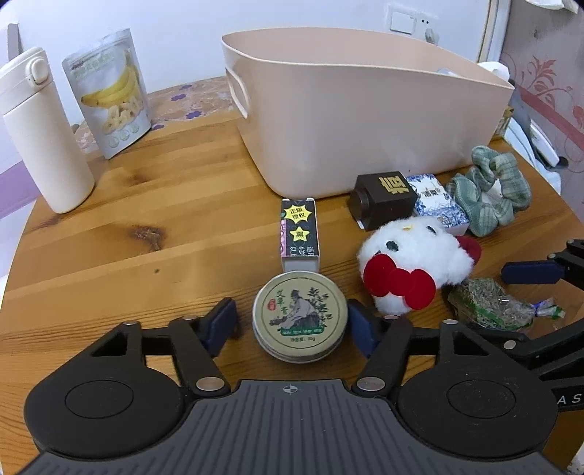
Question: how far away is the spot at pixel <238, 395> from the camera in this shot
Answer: 5.7 cm.

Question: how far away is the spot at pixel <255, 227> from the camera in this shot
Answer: 20.9 cm.

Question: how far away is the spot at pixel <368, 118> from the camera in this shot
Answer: 16.1 cm.

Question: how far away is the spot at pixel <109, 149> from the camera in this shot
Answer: 27.7 cm.

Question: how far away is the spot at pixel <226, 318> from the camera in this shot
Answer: 12.4 cm.

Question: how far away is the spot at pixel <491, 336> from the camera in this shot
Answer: 7.3 cm.

